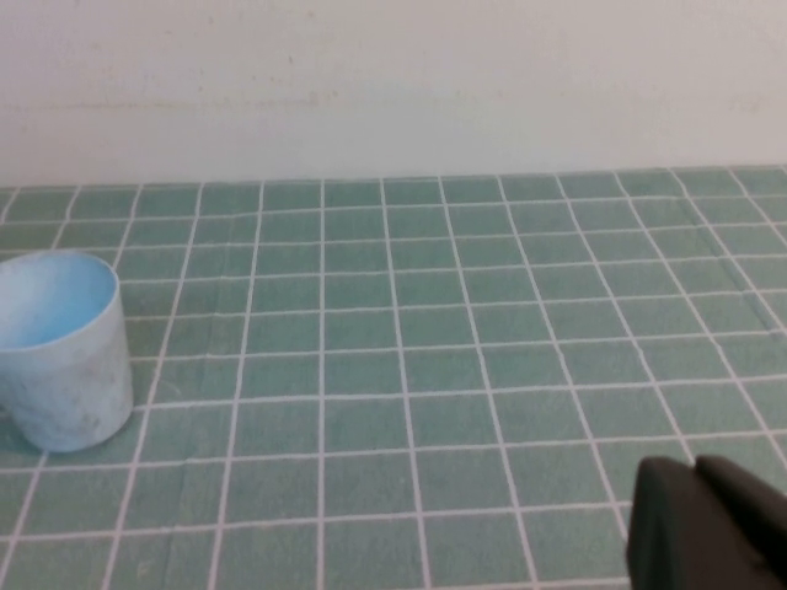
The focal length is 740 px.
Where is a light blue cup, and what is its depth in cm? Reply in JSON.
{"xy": [62, 350], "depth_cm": 33.1}
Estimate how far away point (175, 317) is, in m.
0.458
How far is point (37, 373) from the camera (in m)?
0.333
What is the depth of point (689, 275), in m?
0.505
